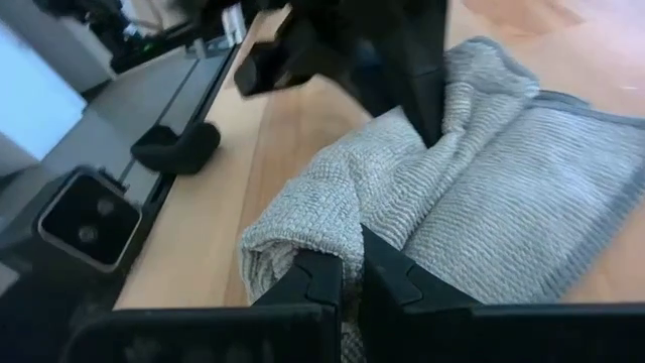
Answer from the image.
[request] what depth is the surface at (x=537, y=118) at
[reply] 6.0in
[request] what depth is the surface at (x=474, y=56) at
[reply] 6.3in
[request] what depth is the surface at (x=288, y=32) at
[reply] 6.7in
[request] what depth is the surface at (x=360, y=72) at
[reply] 6.3in
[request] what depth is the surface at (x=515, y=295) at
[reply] 4.1in
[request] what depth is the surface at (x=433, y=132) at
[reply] 5.8in
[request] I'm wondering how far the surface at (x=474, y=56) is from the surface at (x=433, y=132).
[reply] 1.9in
